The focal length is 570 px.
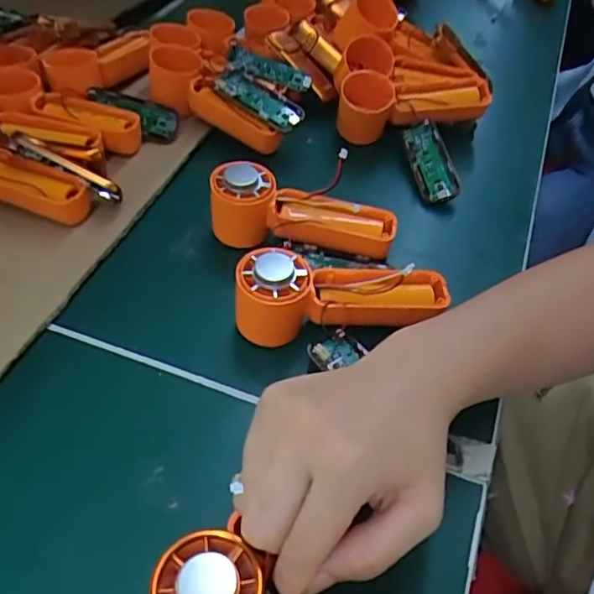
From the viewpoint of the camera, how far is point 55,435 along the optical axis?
1.046ft

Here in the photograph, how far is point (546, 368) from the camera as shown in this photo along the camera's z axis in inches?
12.27

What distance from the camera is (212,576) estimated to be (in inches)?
8.81

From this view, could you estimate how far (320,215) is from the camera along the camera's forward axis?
15.33 inches

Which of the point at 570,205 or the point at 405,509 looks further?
the point at 570,205

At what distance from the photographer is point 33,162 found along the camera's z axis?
398mm

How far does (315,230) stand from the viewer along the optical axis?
15.11 inches

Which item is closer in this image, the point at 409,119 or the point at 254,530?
the point at 254,530

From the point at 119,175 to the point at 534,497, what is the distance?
0.418 m

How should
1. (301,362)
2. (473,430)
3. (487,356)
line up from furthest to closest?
(301,362) → (473,430) → (487,356)

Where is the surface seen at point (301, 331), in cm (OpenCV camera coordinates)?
(0.3, 2.2, 35.5)

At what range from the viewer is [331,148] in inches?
19.85

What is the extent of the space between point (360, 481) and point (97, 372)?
0.191 metres

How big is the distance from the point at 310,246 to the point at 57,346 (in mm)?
173

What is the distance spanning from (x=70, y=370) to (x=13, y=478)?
6.6 cm

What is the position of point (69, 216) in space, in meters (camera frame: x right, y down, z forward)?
(-0.158, -0.056, 0.393)

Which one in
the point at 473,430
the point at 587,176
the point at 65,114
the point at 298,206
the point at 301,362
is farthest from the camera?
the point at 587,176

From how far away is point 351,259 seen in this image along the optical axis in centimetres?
38.7

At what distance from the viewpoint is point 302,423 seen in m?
0.227

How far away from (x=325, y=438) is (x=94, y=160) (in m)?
0.307

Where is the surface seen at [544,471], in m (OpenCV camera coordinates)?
(0.197, 0.139, 0.451)

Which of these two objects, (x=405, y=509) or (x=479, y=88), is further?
(x=479, y=88)

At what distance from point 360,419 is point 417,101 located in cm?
33.4
